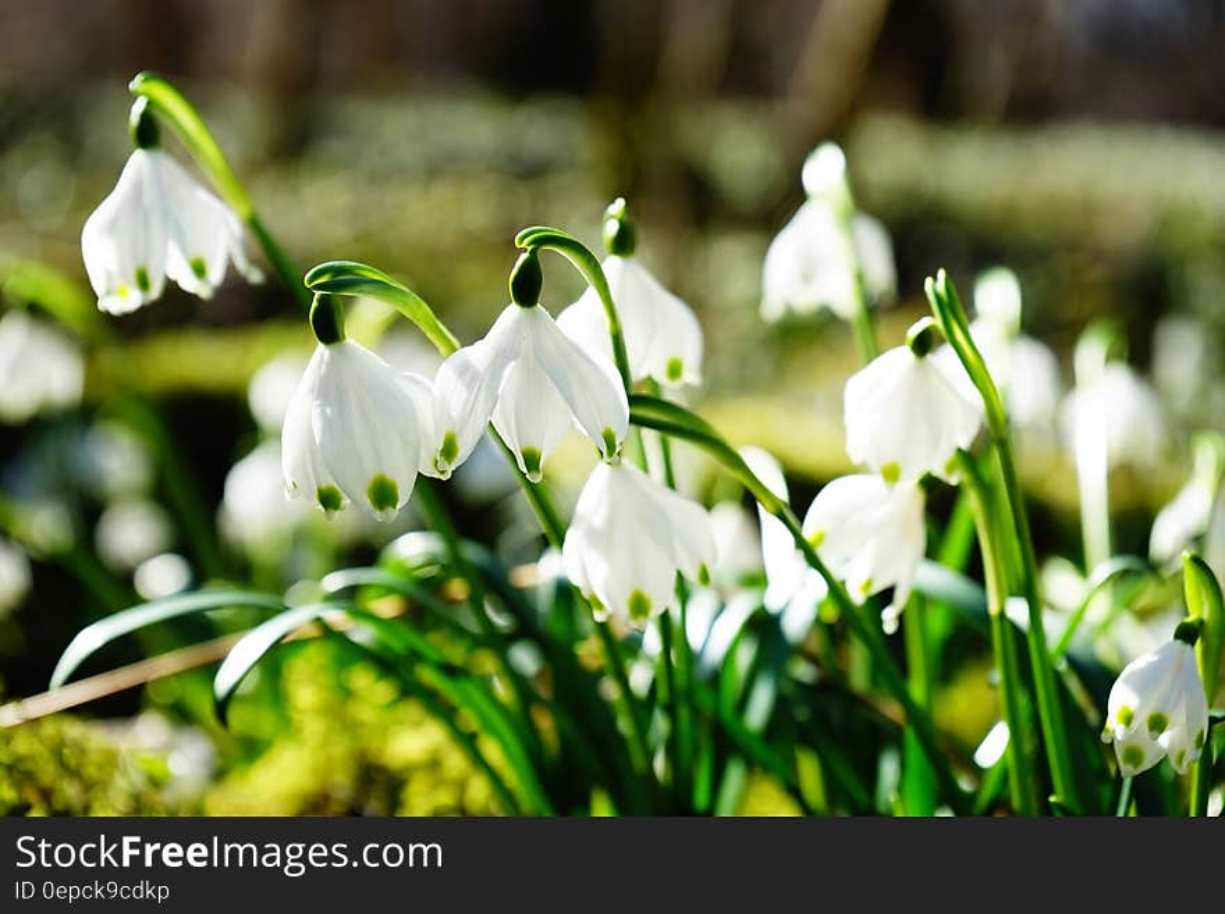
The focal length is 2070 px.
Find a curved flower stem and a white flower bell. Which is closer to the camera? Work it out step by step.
Curved flower stem: at (1021, 529), depth ≈ 27.4 cm
White flower bell: at (525, 387), depth ≈ 24.4 cm
Comparison: 24.4 < 27.4
Closer to the camera: white flower bell
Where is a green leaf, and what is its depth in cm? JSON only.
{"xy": [151, 618], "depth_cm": 30.8}
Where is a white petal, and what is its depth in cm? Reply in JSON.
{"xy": [472, 390], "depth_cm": 24.3}
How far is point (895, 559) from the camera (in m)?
0.28
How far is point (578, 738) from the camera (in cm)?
32.1
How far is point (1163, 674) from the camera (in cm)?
25.6
